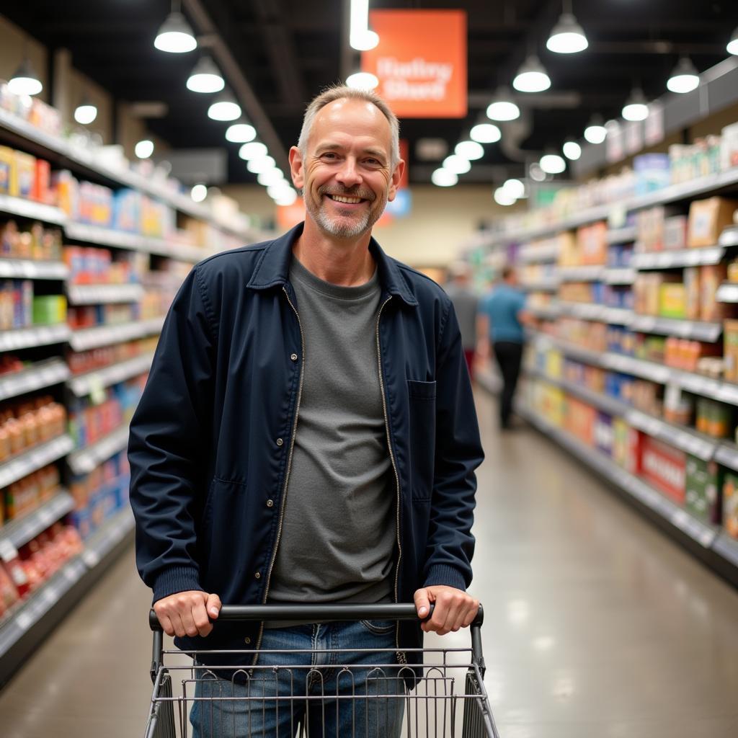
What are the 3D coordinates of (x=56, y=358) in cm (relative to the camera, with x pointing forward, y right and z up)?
(476, -170, 6)

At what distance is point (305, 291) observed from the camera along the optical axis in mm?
1823

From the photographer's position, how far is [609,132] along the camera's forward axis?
30.6 feet

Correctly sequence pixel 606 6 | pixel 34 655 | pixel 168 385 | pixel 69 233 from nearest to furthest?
pixel 168 385 < pixel 34 655 < pixel 69 233 < pixel 606 6

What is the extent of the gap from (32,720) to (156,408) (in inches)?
90.6

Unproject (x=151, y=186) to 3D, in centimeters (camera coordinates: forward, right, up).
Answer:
(696, -173, 146)

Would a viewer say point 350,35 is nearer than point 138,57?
Yes

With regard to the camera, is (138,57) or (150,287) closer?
(150,287)

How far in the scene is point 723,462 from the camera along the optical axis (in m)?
4.98

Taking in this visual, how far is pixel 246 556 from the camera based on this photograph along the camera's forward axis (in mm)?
1710

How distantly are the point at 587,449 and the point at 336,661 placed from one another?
6971 mm

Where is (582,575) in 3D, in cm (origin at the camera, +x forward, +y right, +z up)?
(522, 128, -123)

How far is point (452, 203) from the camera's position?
25203mm

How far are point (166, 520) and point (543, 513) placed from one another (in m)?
5.34

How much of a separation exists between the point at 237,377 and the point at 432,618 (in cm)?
61

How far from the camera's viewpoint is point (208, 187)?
24.4m

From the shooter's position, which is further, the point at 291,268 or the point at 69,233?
the point at 69,233

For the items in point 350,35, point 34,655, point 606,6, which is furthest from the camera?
point 606,6

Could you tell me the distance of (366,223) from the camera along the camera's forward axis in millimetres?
1772

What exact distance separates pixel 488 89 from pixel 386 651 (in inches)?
646

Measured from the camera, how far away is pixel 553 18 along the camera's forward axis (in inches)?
437

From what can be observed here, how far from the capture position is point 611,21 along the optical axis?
11875mm

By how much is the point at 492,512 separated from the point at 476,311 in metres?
5.78
